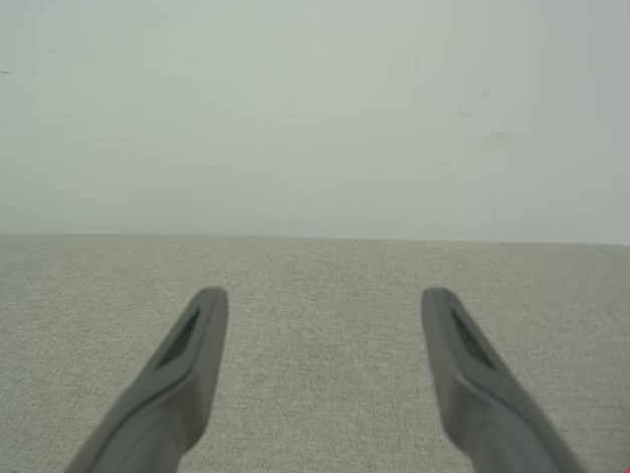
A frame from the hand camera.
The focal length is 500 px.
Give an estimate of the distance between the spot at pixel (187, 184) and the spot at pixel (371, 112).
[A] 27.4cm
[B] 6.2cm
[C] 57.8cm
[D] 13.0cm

A

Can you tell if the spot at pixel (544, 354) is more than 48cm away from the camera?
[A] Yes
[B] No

B

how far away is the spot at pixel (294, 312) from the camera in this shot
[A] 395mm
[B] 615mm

A

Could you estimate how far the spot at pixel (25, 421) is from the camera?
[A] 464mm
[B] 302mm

B

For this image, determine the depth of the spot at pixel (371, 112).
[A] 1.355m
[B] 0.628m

B

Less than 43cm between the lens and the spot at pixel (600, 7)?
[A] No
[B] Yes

A

